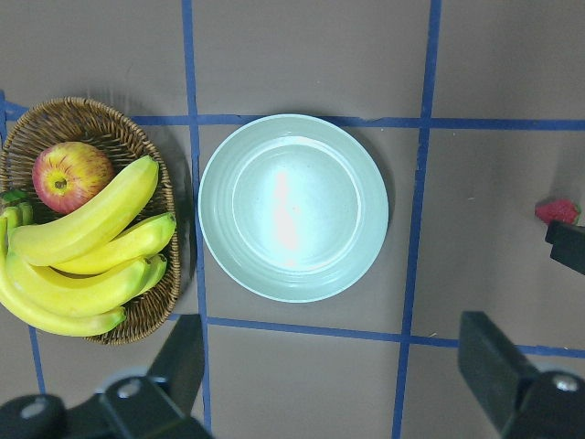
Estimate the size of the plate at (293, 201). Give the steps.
Real size ≈ 19.6 cm
Edges: (198, 208), (388, 208)
Size in pixels = 388 − 198 = 190 px
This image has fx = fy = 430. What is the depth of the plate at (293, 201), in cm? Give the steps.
Depth = focal length × real size / size in pixels = 430 × 19.6 / 190 = 44.4 cm
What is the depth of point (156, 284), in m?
0.48
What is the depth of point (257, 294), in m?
0.50
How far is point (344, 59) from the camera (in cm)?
41.5
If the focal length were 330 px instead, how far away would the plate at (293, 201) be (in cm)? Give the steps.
Depth = focal length × real size / size in pixels = 330 × 19.6 / 190 = 34.0 cm
